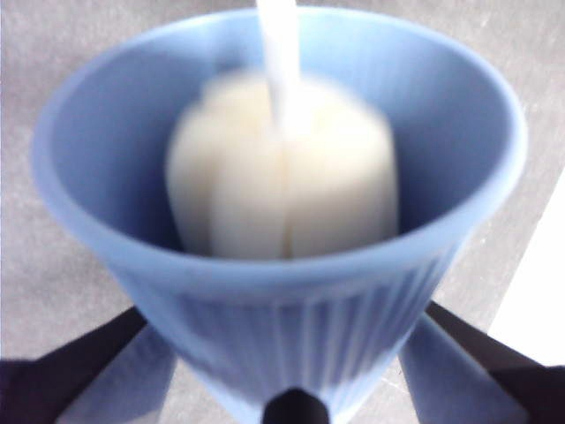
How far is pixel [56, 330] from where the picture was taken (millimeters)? approx. 185 mm
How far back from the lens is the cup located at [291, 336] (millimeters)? approx. 67 mm
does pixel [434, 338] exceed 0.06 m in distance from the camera yes
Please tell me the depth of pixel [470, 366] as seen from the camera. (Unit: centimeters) approx. 7.2 cm
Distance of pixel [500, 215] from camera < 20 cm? no
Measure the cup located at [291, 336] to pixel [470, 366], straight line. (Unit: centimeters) approx. 3.3 cm
